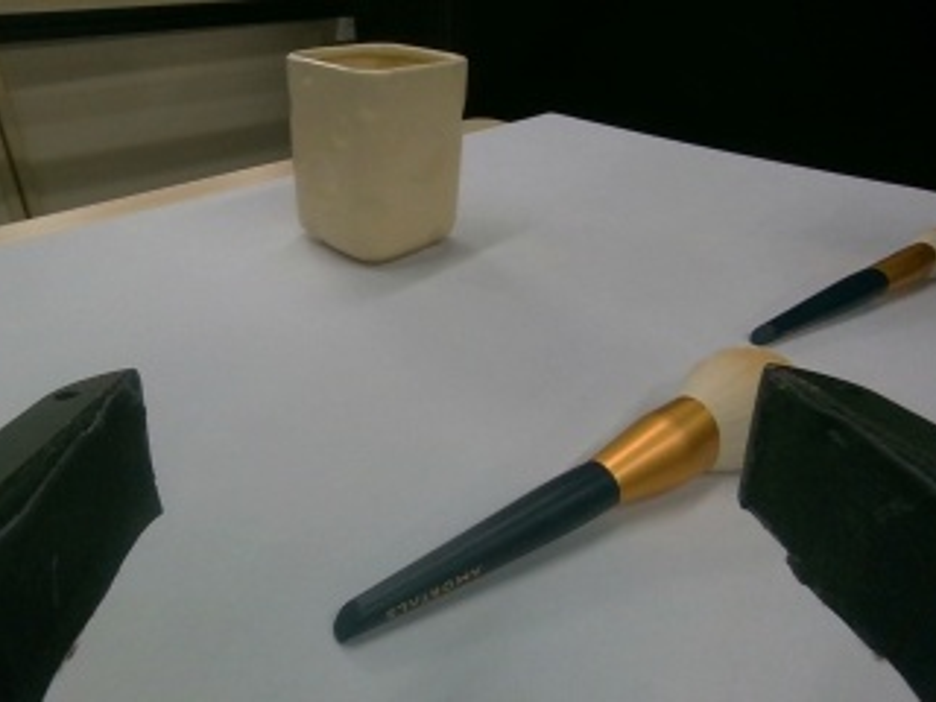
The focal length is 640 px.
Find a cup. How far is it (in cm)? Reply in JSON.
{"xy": [375, 95], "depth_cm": 32.0}
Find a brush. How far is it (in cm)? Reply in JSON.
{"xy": [685, 440], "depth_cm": 21.5}
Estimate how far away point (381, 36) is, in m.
1.41
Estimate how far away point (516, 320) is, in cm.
32.7
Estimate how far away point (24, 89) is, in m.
1.30
